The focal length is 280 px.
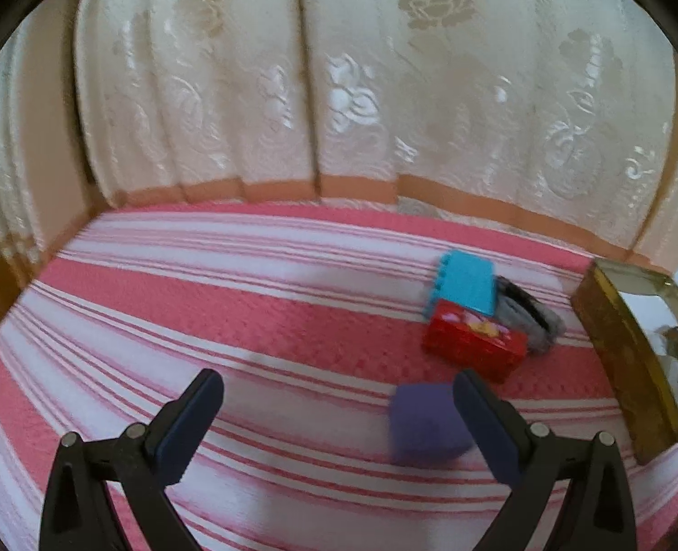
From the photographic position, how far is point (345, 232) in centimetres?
27.8

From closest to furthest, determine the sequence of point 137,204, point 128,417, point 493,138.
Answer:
point 128,417, point 493,138, point 137,204

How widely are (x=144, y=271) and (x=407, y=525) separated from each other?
29.2 centimetres

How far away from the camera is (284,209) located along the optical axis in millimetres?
317

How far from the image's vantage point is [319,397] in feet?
0.475

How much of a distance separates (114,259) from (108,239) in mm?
71

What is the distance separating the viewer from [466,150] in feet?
0.856

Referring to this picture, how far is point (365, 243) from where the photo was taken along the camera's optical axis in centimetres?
26.5

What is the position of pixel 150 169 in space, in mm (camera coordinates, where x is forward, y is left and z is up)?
(306, 265, 154)

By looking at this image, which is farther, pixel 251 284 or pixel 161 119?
pixel 161 119

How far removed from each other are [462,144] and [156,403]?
1.170 feet

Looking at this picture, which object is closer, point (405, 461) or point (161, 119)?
point (405, 461)

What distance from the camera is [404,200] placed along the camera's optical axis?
345 millimetres

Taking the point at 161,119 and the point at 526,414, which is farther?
the point at 161,119

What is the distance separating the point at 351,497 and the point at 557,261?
1.098 feet

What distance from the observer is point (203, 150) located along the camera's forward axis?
292mm

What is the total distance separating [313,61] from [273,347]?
0.824ft

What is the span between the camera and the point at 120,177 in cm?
31.6

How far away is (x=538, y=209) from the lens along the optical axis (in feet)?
0.937

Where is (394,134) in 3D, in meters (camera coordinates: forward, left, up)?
(0.259, -0.057, 0.147)

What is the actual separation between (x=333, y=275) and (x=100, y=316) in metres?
0.218

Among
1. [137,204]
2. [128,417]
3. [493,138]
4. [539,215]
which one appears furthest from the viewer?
[137,204]

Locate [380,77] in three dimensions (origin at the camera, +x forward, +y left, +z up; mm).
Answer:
(212, -39, 188)
